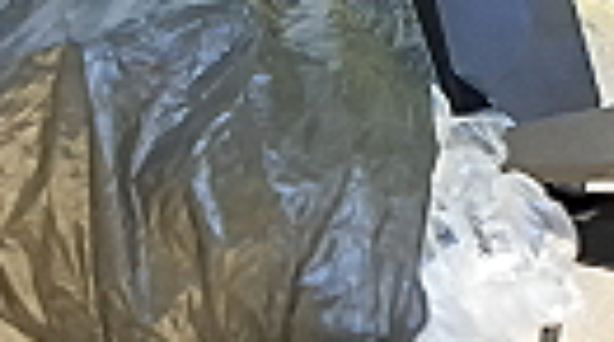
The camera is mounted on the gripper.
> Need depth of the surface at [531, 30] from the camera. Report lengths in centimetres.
That's 53.6 cm.
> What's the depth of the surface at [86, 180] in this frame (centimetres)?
I'd estimate 13.1 cm.
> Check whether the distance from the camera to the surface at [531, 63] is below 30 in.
Yes.
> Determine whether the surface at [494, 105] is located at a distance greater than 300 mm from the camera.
Yes.
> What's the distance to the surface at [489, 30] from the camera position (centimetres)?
I'd say 51.5 cm.
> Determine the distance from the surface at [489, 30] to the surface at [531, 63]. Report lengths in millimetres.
Best guess: 74 mm.
